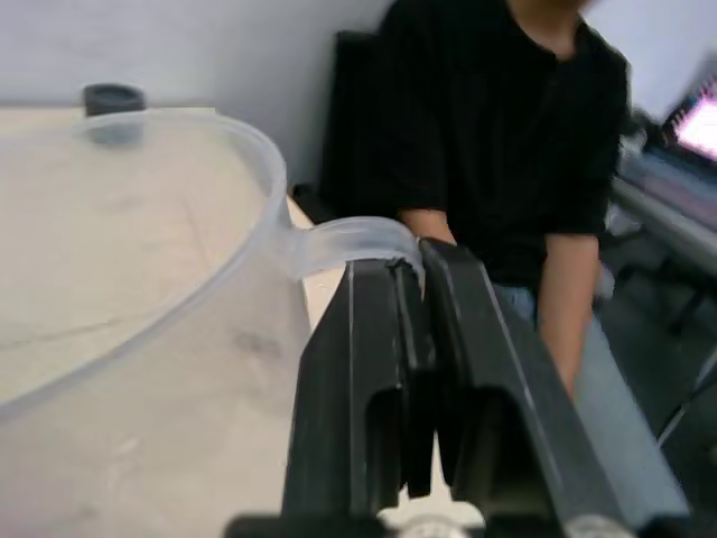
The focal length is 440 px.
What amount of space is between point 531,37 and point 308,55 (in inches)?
15.67

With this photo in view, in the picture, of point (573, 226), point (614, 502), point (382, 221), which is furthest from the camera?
point (573, 226)

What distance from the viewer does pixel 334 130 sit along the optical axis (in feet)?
2.782

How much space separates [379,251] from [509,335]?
0.110 feet

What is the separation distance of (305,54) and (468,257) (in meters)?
0.856

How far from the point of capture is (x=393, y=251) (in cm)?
8.8

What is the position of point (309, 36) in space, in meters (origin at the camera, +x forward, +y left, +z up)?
(0.810, 0.091, 0.426)

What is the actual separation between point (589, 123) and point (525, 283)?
0.300 m

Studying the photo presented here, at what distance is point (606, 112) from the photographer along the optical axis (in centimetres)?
75.4

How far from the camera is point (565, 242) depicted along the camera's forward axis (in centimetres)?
80.2

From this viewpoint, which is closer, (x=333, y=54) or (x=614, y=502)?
(x=614, y=502)

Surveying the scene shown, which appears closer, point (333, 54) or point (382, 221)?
point (382, 221)

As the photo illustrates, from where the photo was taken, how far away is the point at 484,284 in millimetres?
70

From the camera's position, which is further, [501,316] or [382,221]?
[382,221]

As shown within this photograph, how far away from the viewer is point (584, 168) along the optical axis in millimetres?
776

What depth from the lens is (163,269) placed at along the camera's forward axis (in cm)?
13.8

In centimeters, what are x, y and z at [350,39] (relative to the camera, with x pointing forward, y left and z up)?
(80.6, 1.6, 41.8)

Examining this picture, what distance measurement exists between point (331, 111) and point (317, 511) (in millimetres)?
898

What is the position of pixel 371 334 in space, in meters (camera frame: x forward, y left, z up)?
(0.063, -0.002, -0.010)

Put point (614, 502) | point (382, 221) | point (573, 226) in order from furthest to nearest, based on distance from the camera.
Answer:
point (573, 226), point (382, 221), point (614, 502)

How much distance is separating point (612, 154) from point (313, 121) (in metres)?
0.572

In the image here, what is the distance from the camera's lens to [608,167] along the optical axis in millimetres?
781

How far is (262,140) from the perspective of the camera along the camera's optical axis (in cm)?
11.2
